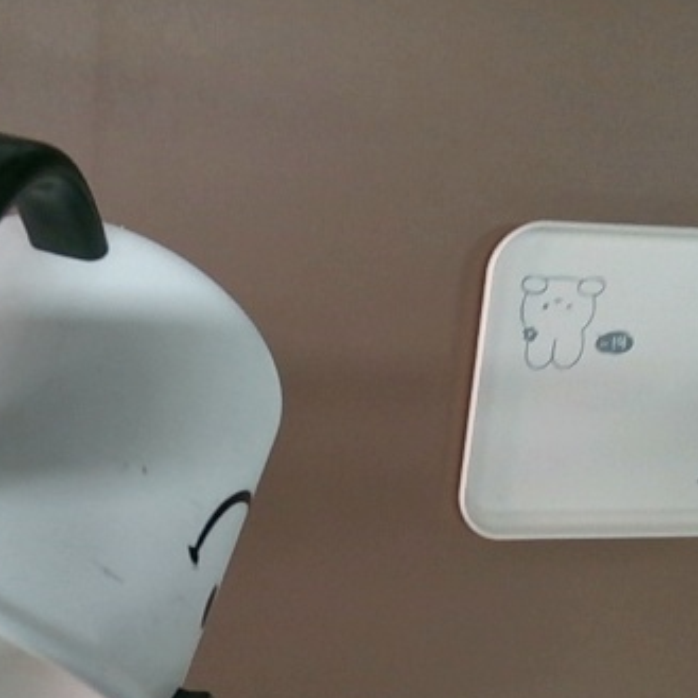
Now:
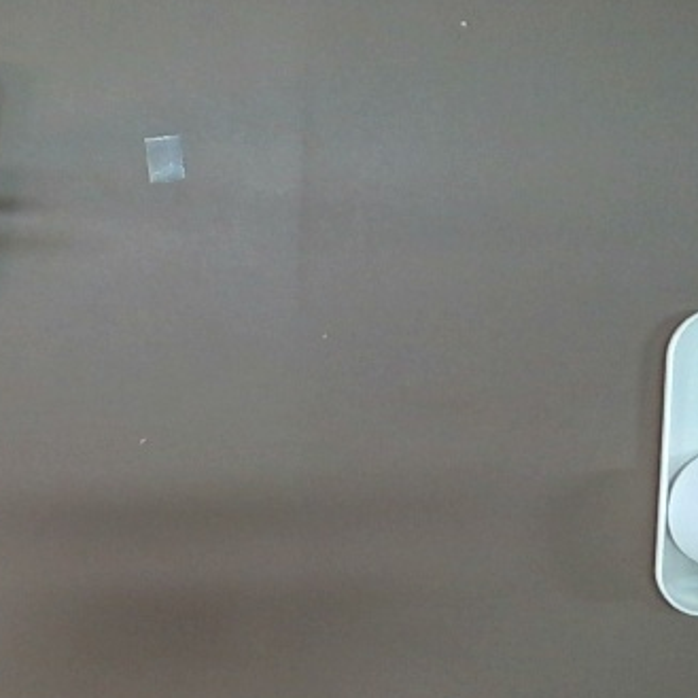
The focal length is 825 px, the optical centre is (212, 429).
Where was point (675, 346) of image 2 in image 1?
[496, 261]
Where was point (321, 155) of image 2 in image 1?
[122, 11]
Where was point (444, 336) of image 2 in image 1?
[255, 236]
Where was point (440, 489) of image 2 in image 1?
hidden
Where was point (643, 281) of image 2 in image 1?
[470, 188]
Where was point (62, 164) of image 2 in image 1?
out of view
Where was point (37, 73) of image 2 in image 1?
out of view
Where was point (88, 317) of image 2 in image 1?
out of view
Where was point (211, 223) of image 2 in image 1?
out of view
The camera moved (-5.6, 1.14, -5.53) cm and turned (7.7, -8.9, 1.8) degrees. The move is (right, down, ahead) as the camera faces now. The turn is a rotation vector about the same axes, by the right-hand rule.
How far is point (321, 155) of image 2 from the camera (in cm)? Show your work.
Same point in image 1: (122, 11)
Lens distortion: small
With the camera's turn undone = (122, 11) rotated by (-7.7, 8.9, -1.8) degrees = (242, 145)
Shift in x = 242 - 321 = -79 px
Pixels from centre = 242 - 212 = 30 px
Depth = (focal length * move right - pixels from centre * move ahead) / shift = (825 * (-5.6) - 30 * (-5.53)) / (-79) = (-4620 - (-165.9)) / (-79) = -4454.1 / (-79) = 56.4 cm
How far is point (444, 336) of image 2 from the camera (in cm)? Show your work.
Same point in image 1: (255, 236)
Lens distortion: small
With the camera's turn undone = (255, 236) rotated by (-7.7, 8.9, -1.8) degrees = (379, 344)
Shift in x = 379 - 444 = -65 px
Pixels from centre = 379 - 212 = 167 px
Depth = (focal length * move right - pixels from centre * move ahead) / shift = (825 * (-5.6) - 167 * (-5.53)) / (-65) = (-4620 - (-923.51)) / (-65) = -3696.49 / (-65) = 56.9 cm
